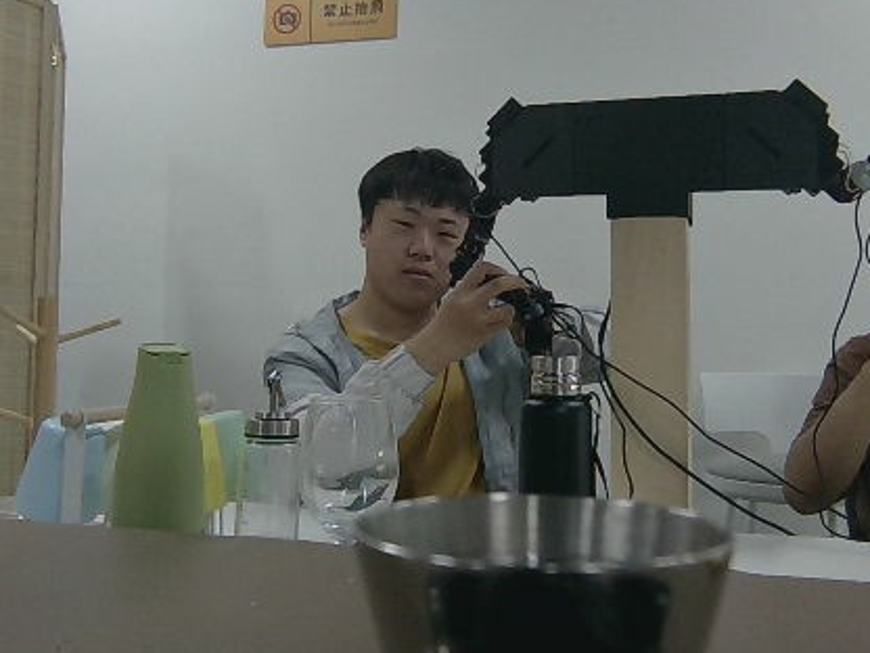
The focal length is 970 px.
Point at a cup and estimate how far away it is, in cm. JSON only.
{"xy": [542, 618], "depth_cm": 10.2}
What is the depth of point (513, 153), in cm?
127.1
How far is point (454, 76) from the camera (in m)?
2.676
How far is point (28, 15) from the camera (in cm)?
199.8
